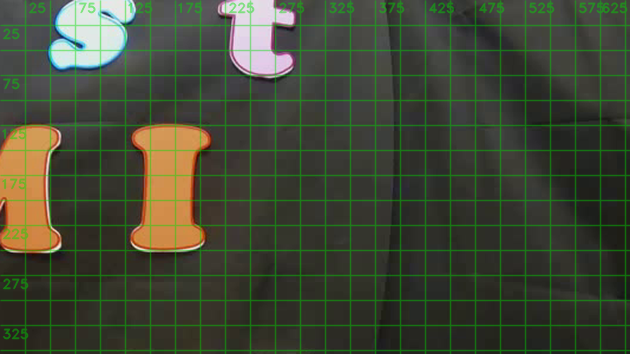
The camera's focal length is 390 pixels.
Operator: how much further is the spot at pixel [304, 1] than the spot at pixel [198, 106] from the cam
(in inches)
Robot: 5.1
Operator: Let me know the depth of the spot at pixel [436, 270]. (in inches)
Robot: 32.5
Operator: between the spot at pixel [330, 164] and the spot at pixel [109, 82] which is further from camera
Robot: spot at pixel [330, 164]
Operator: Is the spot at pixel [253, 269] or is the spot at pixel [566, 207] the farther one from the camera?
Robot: spot at pixel [253, 269]
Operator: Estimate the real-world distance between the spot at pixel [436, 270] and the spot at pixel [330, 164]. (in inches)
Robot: 15.1
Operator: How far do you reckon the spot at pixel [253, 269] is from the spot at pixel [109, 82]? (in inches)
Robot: 23.4
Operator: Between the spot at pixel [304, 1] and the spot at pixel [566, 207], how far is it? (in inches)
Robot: 33.1
